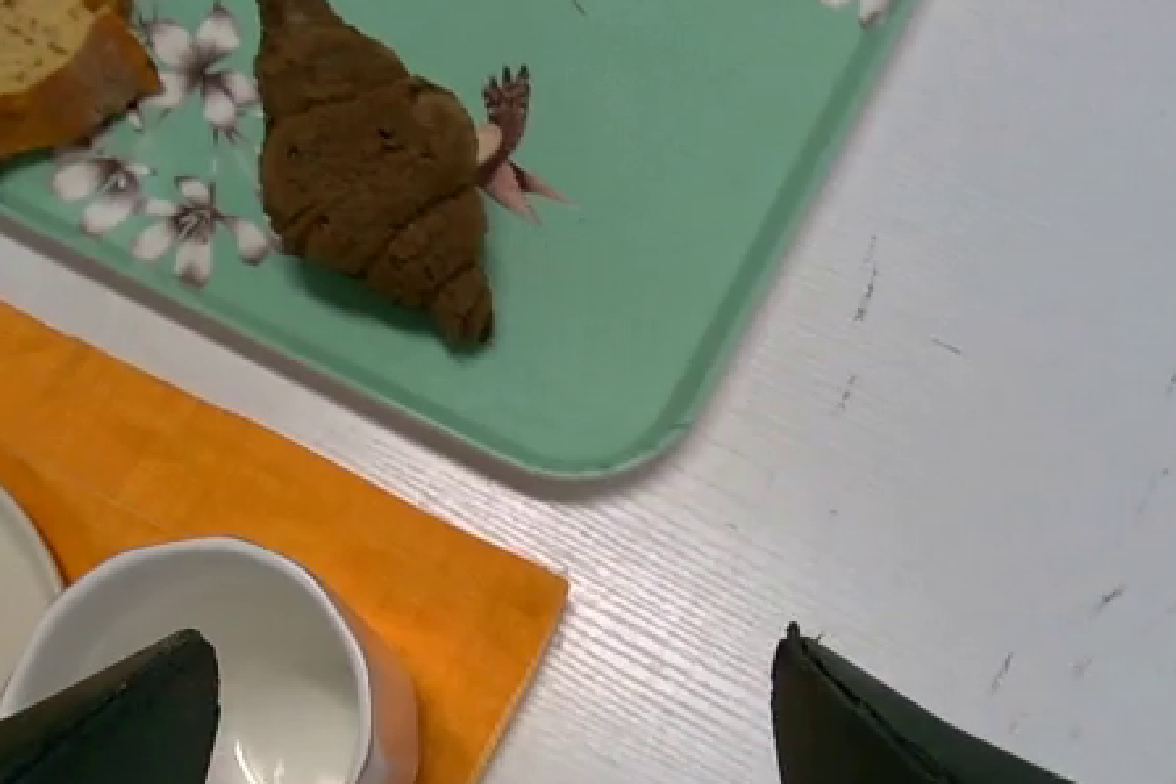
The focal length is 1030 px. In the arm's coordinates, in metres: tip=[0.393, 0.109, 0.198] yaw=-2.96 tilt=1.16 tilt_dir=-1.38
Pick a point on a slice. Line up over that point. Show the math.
Slice: pixel (14, 53)
Where the gripper would land: (538, 750)
Error right in the picture ≈ -0.182 m
Error up in the picture ≈ 0.235 m
Picture right, in the arm's axes = (cos(yaw), sin(yaw)) = (cos(-2.96), sin(-2.96)) = (-0.984, -0.181)
Picture up, in the arm's axes = (-sin(yaw), cos(yaw)) = (0.181, -0.984)
Move = error right * picture right + error up * picture up = -0.182 * (-0.984, -0.181) + 0.235 * (0.181, -0.984) = (0.222, -0.198) m
Goal = tip + move = (0.393, 0.109) + (0.222, -0.198) = (0.615, -0.089) m
Length of the move = sqrt(0.222^2 + (-0.198)^2) = 0.297 m
Lined up before moving (within 0.02 m)? 0.297 >= 0.02, so no
